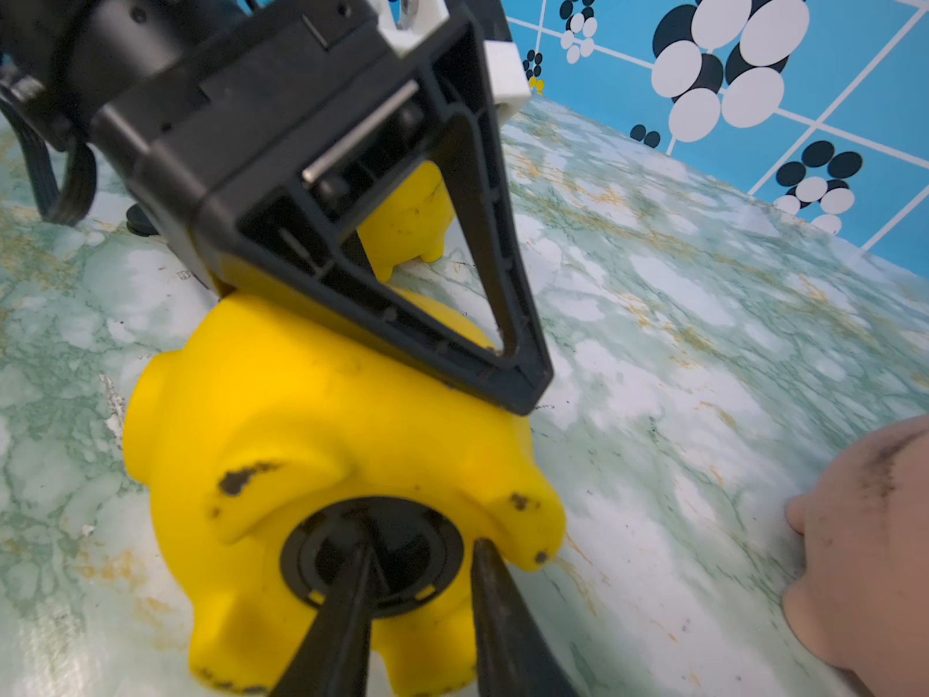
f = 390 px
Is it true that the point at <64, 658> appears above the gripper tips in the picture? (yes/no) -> No.
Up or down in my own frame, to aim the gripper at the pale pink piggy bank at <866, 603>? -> Move the gripper down.
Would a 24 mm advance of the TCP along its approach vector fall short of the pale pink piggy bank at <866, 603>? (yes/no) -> no
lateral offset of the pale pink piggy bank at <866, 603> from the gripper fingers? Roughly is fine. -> About 14 cm to the right, I think.
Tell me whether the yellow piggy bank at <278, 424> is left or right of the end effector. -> I'd say left.
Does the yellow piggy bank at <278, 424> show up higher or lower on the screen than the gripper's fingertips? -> The yellow piggy bank at <278, 424> is higher in the picture.
